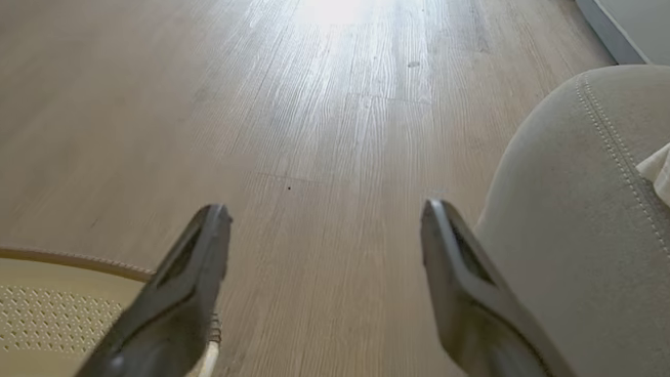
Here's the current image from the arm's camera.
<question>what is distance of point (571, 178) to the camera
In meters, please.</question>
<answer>roughly 0.418 meters</answer>
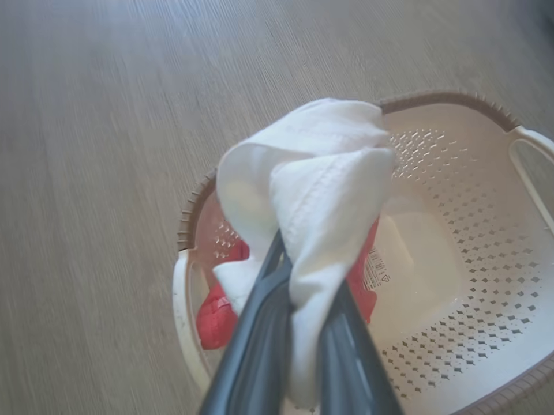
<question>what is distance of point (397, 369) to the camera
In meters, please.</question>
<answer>roughly 0.265 meters</answer>
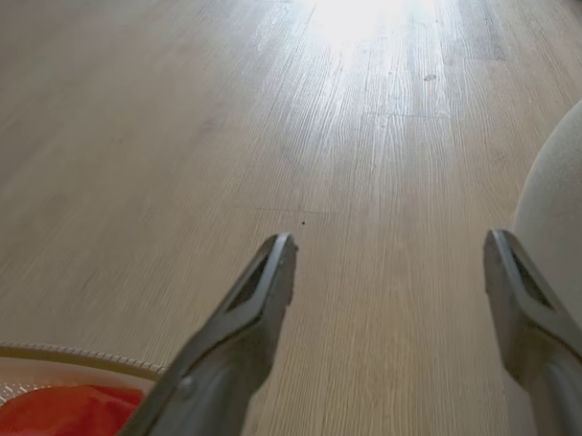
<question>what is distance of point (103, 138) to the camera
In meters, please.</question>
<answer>roughly 0.930 meters</answer>
